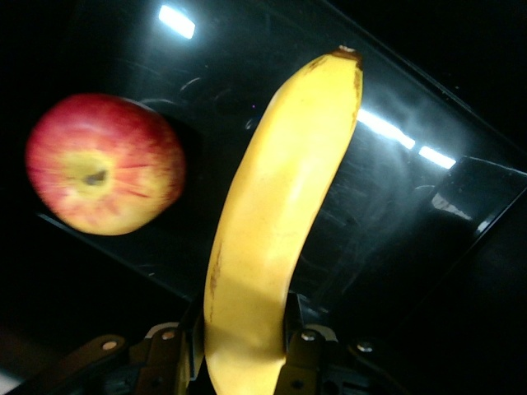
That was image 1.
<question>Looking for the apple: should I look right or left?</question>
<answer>left</answer>
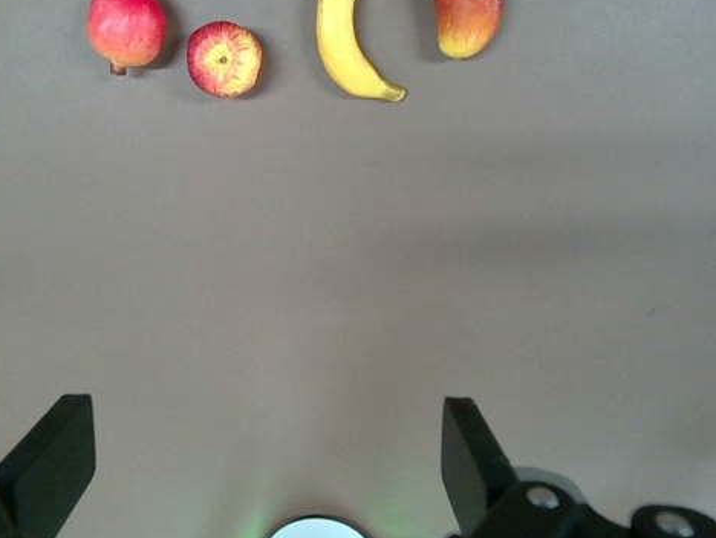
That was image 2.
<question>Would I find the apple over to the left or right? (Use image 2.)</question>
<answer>left</answer>
